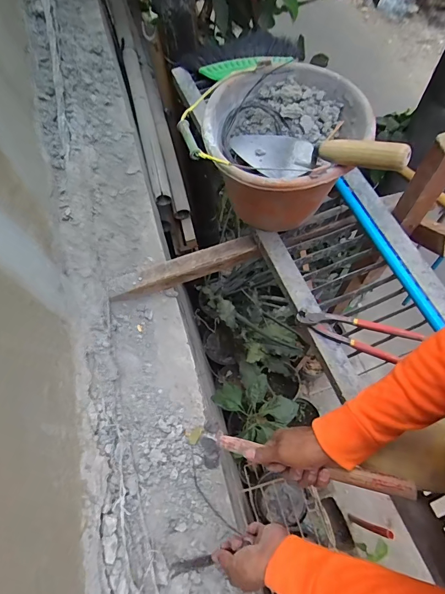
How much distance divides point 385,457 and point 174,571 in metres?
0.379

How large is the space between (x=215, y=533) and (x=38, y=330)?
0.436 metres

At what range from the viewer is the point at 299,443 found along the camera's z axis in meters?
0.477

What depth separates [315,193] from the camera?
578 millimetres

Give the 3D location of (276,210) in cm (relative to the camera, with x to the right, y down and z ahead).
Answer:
(9.6, -15.3, 62.8)

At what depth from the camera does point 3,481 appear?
1.091 feet

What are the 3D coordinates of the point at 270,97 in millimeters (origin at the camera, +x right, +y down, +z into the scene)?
(87, -361, 646)

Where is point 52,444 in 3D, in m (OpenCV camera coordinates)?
(-0.214, 0.185, 0.448)

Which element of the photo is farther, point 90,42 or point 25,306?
point 90,42

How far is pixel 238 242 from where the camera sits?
0.763 metres

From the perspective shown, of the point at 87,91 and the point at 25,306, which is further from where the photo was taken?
the point at 87,91

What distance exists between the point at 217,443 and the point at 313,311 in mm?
279

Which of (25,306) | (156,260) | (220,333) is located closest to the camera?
(25,306)

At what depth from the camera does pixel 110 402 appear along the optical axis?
0.630 meters

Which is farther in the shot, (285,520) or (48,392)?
(285,520)

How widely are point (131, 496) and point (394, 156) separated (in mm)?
636

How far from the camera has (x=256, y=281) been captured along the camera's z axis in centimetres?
205.8

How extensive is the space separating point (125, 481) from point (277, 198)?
0.515 meters

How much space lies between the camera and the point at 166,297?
781 mm

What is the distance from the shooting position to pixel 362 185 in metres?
0.762

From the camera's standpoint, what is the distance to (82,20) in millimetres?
1142

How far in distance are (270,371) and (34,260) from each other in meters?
1.598

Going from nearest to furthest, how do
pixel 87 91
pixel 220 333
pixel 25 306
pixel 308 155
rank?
pixel 25 306, pixel 308 155, pixel 87 91, pixel 220 333
